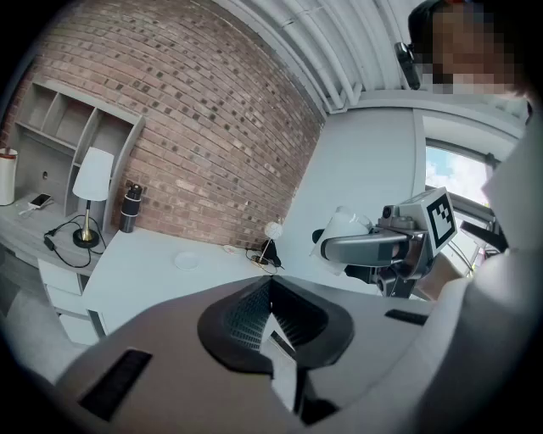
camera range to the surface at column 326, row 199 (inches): 46.6
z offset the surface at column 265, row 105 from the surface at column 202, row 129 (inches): 7.7
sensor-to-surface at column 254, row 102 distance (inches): 31.1
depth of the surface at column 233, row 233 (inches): 40.9
